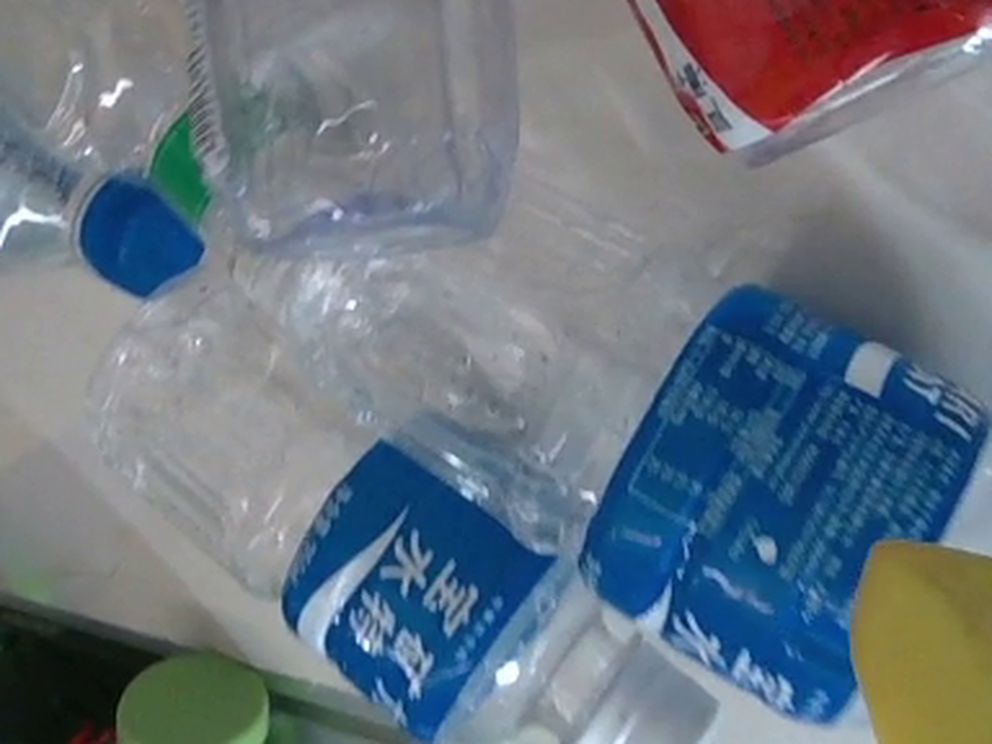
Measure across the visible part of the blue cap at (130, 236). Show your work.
True size ~ 3.1 cm
Opposite edges: (90, 196), (172, 278)
Size in the image = sqrt((172 - 90)**2 + (278 - 196)**2) = 116 px
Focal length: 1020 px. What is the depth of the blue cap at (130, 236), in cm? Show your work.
Distance from the camera = focal length * true size / size in the image = 1020 * 3.1 / 116 = 27.3 cm
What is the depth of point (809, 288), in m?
0.199
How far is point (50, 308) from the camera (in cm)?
36.5
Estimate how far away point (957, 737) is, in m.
0.079
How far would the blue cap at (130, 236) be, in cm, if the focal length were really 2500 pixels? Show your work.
Distance from the camera = focal length * true size / size in the image = 2500 * 3.1 / 116 = 66.8 cm
